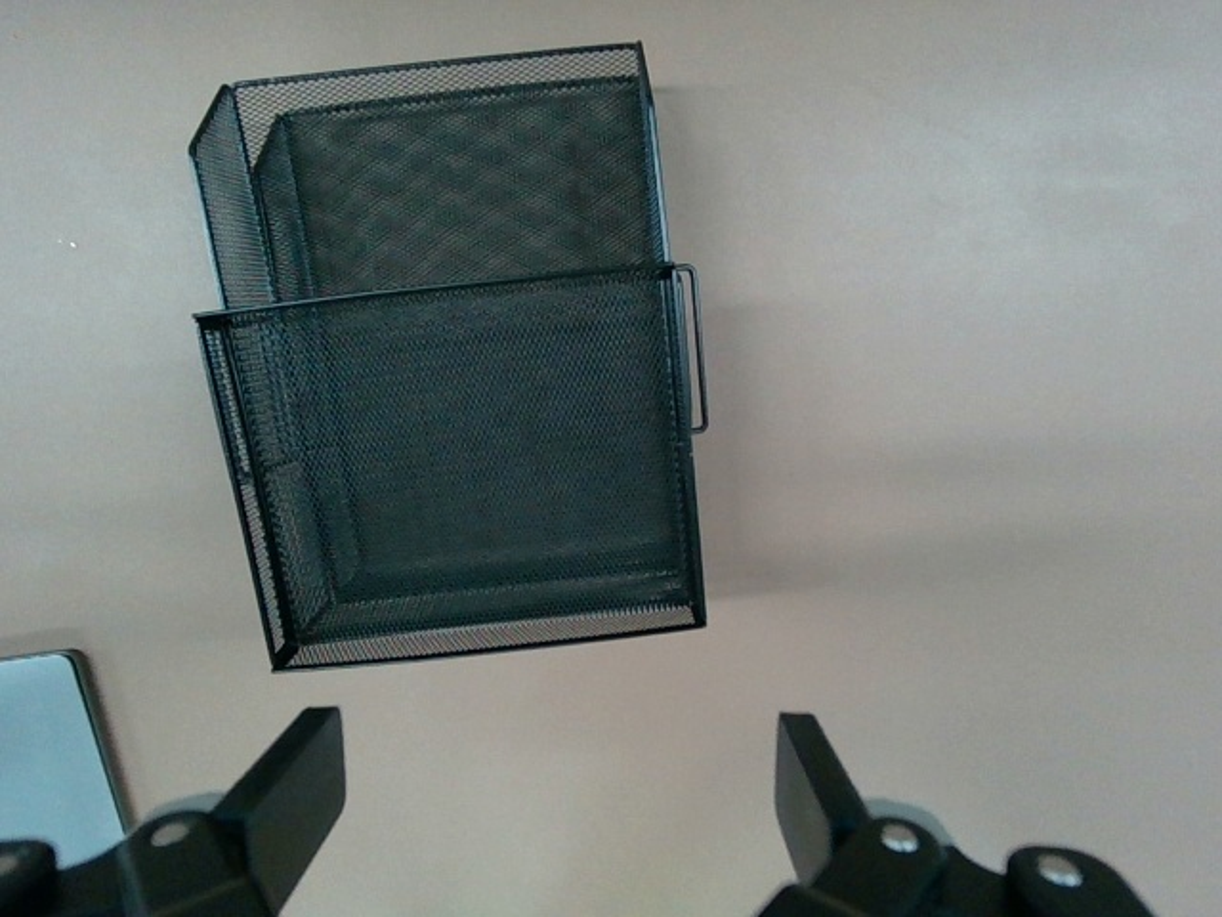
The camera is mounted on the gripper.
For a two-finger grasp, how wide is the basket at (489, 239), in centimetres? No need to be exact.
Close to 25 centimetres.
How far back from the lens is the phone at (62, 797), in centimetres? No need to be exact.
Depth: 59 centimetres.
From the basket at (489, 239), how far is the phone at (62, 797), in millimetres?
Close to 556 millimetres.
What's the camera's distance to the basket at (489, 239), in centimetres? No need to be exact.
I'd say 51 centimetres.
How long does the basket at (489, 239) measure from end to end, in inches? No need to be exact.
around 14 inches
